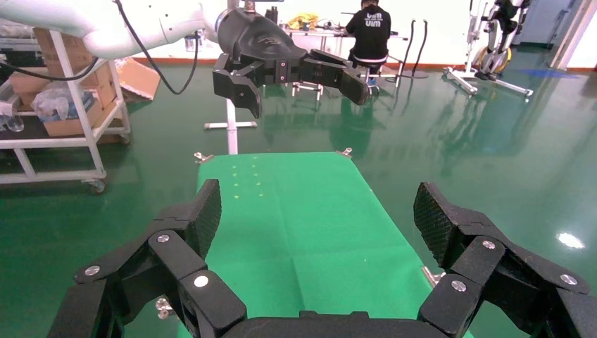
camera depth of point x=314, y=221 ... 90 centimeters
point x=526, y=102 observed depth ... 370 centimeters
more distant of point x=96, y=122 / point x=379, y=110 ... point x=379, y=110
farther target (point x=397, y=134, point x=112, y=187) ... point x=397, y=134
point x=219, y=175 distance from lens ... 110 centimeters
